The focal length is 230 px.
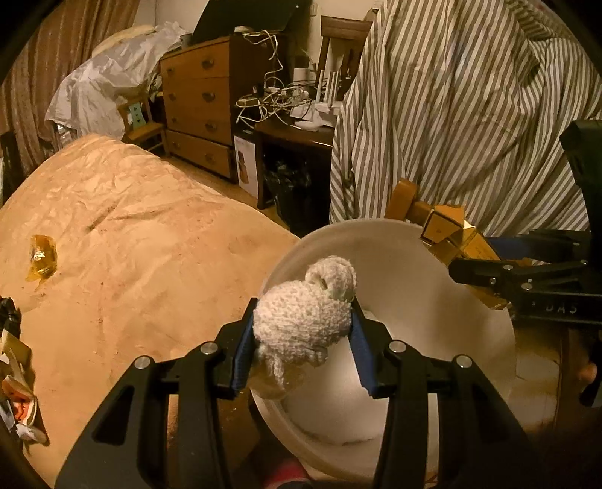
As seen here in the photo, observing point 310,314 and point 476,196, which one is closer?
point 310,314

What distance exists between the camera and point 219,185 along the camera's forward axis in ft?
4.11

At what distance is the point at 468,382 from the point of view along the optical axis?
0.05 meters

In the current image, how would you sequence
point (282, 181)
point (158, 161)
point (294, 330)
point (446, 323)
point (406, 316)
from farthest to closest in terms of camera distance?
point (282, 181)
point (158, 161)
point (406, 316)
point (446, 323)
point (294, 330)

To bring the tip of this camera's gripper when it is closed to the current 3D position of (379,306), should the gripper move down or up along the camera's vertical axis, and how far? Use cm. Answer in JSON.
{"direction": "down", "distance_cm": 4.5}

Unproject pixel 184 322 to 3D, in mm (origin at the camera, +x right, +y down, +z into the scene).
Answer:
(-104, 65, 177)

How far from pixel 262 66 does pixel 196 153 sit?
712mm

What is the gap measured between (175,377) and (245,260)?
0.17 m

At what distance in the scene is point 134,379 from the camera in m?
0.05

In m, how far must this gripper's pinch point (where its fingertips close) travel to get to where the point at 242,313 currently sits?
0.08

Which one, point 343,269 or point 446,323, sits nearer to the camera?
point 343,269

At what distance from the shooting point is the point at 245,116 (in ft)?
2.89

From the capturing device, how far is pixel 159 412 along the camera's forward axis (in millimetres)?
50

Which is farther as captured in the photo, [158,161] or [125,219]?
[158,161]

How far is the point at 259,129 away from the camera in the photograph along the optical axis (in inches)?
31.66

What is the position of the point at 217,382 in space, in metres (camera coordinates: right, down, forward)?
(-0.028, 0.043, 0.062)

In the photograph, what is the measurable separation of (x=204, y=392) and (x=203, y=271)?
175 mm

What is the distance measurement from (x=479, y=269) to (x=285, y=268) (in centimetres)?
14.7

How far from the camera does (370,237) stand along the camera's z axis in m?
0.25

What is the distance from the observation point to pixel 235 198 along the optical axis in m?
1.18

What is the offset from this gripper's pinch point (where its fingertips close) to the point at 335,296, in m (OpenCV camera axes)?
(0.015, -0.014, -0.030)

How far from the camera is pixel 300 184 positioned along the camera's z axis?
2.588 ft

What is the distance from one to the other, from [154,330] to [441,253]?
246 millimetres

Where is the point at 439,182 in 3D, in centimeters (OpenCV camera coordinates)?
(37.7, -18.5, 53.9)

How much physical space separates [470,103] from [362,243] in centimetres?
53.2

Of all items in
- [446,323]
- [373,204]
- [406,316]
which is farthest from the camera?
[373,204]

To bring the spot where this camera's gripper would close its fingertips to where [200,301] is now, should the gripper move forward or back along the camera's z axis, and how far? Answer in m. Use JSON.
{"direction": "forward", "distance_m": 0.062}
